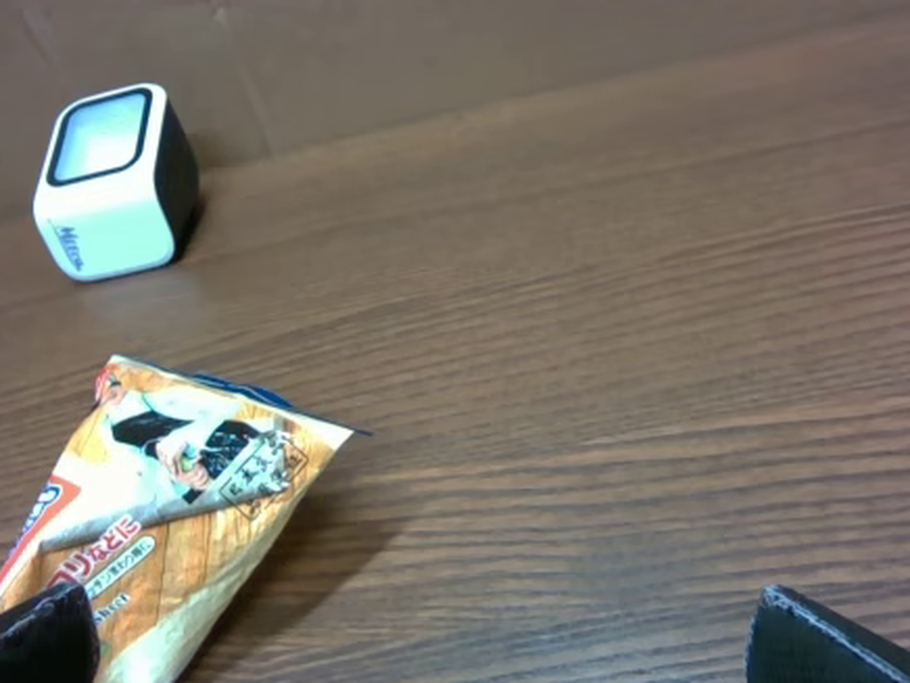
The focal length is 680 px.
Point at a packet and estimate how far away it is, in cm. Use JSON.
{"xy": [195, 458], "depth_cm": 21.6}
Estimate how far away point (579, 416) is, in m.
0.277
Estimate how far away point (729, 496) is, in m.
0.234
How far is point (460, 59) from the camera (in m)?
0.533
